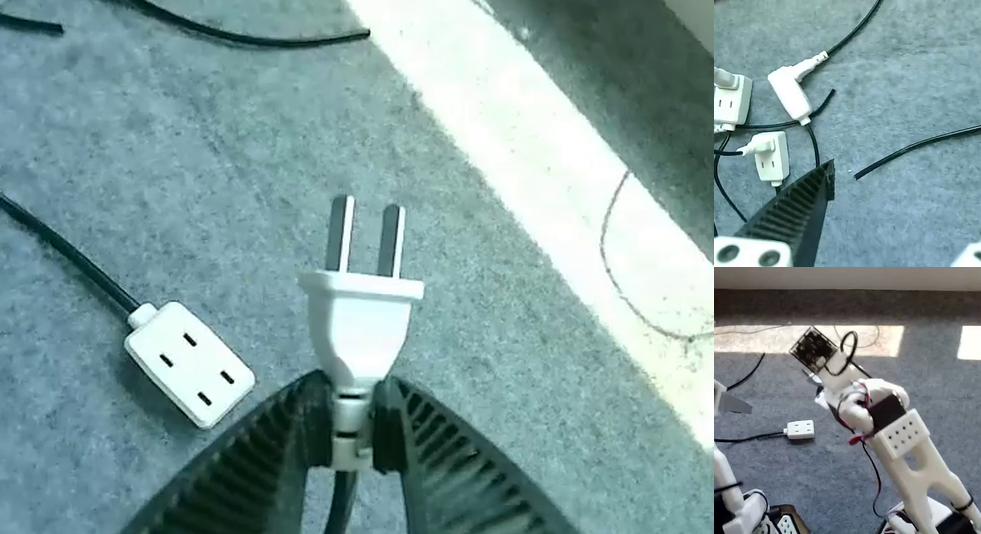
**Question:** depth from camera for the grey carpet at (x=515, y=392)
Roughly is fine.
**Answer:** Approximately 0.28 meters.

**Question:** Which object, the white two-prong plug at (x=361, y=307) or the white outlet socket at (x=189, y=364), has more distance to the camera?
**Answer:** The more distant is the white outlet socket.

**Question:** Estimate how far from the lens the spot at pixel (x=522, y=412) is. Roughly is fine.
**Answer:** It's about 0.28 meters away.

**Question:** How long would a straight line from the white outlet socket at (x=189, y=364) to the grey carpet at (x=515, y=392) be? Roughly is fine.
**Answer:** They're about 0.15 meters apart.

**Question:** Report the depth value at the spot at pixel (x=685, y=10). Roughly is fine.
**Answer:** Approximately 0.37 meters.

